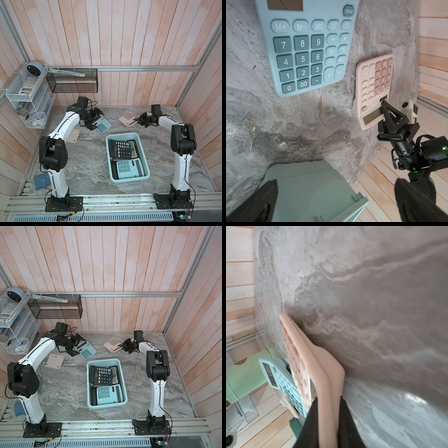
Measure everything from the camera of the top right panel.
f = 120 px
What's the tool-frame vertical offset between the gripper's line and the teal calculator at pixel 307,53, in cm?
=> up: 8.0 centimeters
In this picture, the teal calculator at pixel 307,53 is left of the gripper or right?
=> left
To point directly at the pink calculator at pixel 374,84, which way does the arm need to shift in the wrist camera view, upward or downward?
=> up
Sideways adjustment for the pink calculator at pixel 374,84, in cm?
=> right: 8.9 centimeters
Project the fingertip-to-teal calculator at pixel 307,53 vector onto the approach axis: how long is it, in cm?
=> 10.7 centimeters
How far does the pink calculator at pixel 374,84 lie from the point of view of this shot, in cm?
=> 28.6 centimeters
